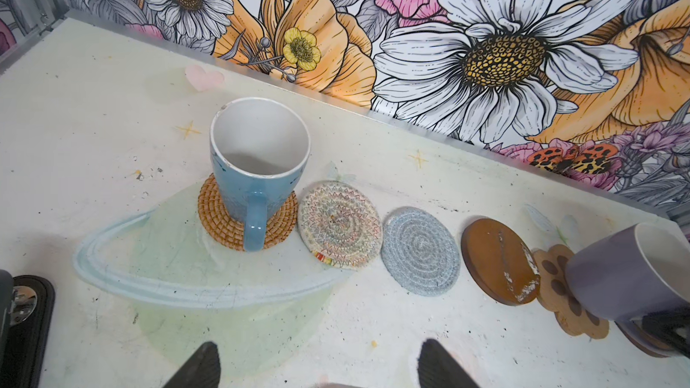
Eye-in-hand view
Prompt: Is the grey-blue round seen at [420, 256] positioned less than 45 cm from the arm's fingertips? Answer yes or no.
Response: Yes

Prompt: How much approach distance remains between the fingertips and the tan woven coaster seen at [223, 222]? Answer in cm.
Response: 19.7 cm

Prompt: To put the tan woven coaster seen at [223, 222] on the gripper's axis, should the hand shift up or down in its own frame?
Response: Down

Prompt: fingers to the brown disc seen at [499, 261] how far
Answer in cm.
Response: 36.7 cm

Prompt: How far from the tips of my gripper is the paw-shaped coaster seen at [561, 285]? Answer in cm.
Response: 44.6 cm

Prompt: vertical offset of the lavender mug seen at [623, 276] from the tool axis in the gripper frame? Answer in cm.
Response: Down 12.6 cm

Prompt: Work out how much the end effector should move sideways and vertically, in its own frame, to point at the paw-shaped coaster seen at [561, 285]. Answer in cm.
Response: Right 33.0 cm; down 19.1 cm

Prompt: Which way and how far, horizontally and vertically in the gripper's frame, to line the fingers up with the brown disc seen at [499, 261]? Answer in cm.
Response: Right 23.6 cm; down 15.3 cm

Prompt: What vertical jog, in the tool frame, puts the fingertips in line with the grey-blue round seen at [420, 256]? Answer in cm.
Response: Down 13.2 cm

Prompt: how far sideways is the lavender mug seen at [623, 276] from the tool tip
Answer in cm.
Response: Right 33.1 cm

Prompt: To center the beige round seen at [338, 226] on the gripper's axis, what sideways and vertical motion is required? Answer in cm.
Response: Right 2.4 cm; down 9.5 cm

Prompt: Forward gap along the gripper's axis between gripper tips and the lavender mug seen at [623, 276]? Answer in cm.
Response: 17.7 cm

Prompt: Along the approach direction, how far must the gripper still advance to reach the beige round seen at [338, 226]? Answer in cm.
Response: 22.6 cm

